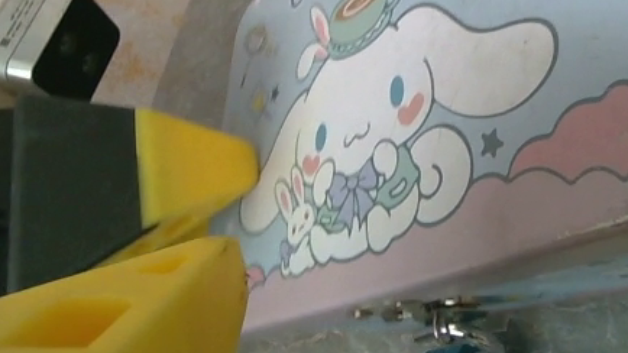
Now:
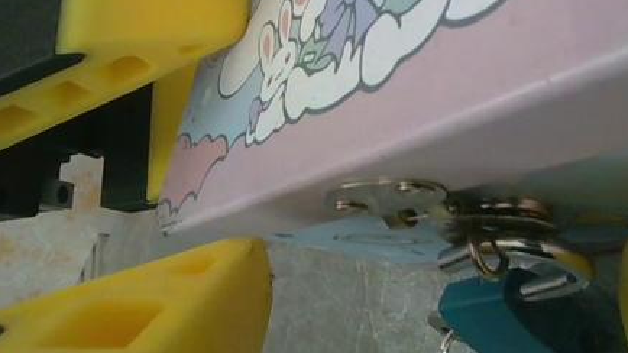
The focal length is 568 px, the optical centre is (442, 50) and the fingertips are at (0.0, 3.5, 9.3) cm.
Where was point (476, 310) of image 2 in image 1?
out of view
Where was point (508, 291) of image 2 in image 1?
out of view
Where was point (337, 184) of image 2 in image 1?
[358, 306]
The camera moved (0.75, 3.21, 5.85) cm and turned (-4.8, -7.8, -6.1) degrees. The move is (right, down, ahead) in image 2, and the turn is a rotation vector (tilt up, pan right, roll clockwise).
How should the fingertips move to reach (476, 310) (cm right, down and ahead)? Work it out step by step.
Same point in image 1: out of view, so can't triangulate
Depth ≈ 9.9 cm
Right of the camera = (x - centre x) × depth / focal length = (476 - 442) × 9.9 / 568 = 0.6 cm
Down from the camera = (y - centre y) × depth / focal length = (310 - 50) × 9.9 / 568 = 4.5 cm
Offset = (right, down, depth) - fingertips = (0.6, 4.5, 9.9) - (0.0, 3.5, 9.3) = (0.6, 1.0, 0.6) cm
If I closed now, would that point be between the fingertips? maybe
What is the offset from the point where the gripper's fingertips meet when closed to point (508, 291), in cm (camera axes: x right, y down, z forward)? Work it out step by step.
Same point in image 1: out of view, so can't triangulate
Depth ≈ 9.7 cm
Right of the camera = (x - centre x) × depth / focal length = (508 - 442) × 9.7 / 568 = 1.1 cm
Down from the camera = (y - centre y) × depth / focal length = (291 - 50) × 9.7 / 568 = 4.1 cm
Offset = (right, down, depth) - fingertips = (1.1, 4.1, 9.7) - (0.0, 3.5, 9.3) = (1.1, 0.6, 0.4) cm
If I closed now, would that point be between the fingertips? yes
